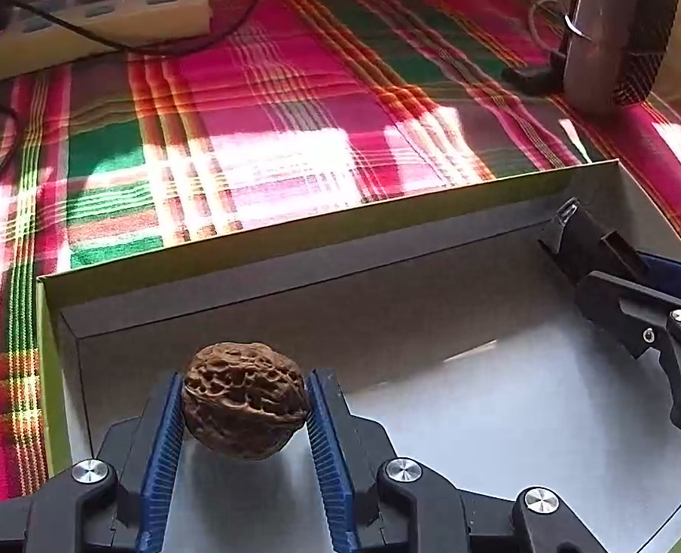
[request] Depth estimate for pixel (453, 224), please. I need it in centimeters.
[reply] Roughly 16.8 cm from the viewpoint.
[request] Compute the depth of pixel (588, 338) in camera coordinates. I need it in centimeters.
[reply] I'd say 17.2 cm.
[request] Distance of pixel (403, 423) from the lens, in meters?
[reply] Pixel (403, 423) sits about 0.139 m away.
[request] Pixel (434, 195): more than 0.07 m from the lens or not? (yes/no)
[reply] Yes
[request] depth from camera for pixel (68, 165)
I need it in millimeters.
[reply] That's 179 mm.
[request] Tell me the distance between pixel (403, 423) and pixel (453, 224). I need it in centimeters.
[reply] approx 7.4 cm
